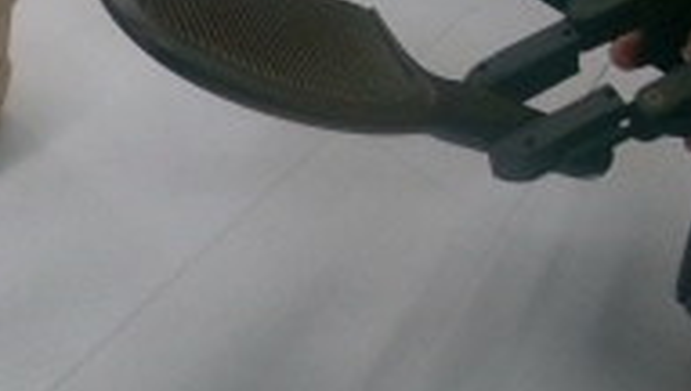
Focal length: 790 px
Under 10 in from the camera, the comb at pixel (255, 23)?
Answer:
Yes
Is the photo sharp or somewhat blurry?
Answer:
The photo is somewhat blurry, with soft edges and little fine detail.
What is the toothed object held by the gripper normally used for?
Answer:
It is a comb, normally used for tidying and untangling hair.
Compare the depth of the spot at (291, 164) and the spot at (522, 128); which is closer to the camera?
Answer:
The spot at (522, 128)
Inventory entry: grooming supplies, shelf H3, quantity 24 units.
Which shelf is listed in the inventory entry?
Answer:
The entry lists shelf H3.
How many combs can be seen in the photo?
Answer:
There is one comb.
